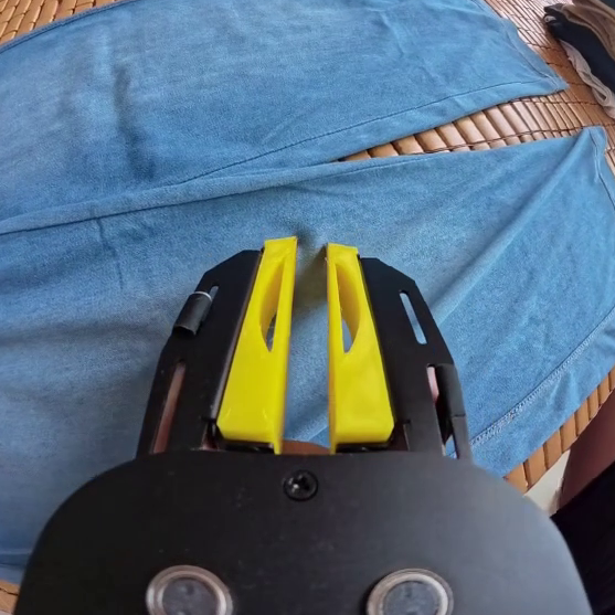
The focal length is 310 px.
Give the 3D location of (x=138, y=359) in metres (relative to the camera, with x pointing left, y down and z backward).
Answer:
(0.093, 0.032, -0.160)

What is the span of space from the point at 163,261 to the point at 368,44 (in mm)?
269

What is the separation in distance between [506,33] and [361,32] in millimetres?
273

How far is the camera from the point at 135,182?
17.0cm

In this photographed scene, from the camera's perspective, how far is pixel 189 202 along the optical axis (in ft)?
0.573

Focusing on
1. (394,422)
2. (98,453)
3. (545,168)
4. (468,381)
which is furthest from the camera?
(545,168)

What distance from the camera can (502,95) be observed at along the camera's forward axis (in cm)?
24.2

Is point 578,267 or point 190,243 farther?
point 578,267

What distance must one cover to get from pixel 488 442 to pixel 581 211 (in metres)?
0.258

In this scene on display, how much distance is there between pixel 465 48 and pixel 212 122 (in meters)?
0.312

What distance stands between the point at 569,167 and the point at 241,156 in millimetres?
355

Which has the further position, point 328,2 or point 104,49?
point 328,2

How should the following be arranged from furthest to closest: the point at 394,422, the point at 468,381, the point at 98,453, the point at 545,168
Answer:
the point at 545,168
the point at 468,381
the point at 98,453
the point at 394,422

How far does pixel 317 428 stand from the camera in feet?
0.583

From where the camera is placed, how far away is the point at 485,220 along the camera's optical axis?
215 mm

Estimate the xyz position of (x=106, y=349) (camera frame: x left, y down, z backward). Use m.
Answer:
(0.113, 0.028, -0.157)

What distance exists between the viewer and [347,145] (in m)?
0.202

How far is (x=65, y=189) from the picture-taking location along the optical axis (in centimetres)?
16.0

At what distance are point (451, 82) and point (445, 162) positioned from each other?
11.0 centimetres

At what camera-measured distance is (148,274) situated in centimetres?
16.6

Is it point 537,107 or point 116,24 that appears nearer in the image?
point 116,24

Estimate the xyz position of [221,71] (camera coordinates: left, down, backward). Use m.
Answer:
(0.071, -0.182, -0.192)

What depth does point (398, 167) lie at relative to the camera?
206mm
